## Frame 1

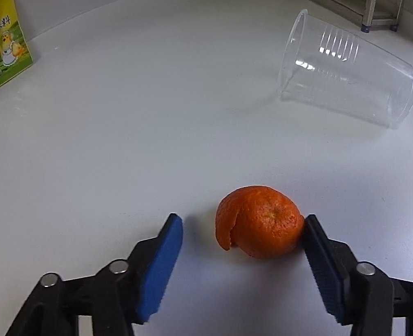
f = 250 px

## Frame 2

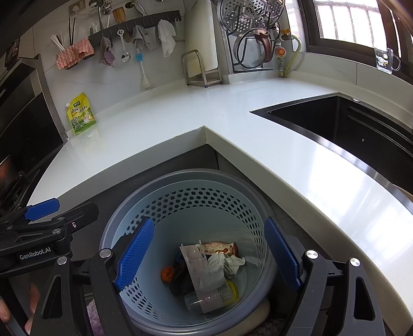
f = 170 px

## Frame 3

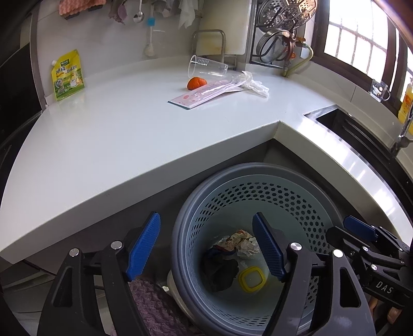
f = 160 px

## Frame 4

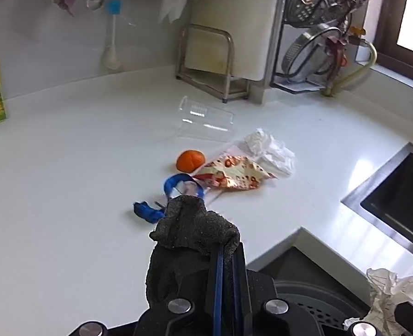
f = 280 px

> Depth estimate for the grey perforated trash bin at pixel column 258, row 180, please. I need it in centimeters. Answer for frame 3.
27.0 cm
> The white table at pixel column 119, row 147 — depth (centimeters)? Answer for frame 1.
17.9 cm
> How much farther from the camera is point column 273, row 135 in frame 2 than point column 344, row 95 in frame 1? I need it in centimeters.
6.3 cm
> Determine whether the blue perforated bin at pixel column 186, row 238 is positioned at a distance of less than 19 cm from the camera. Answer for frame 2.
No
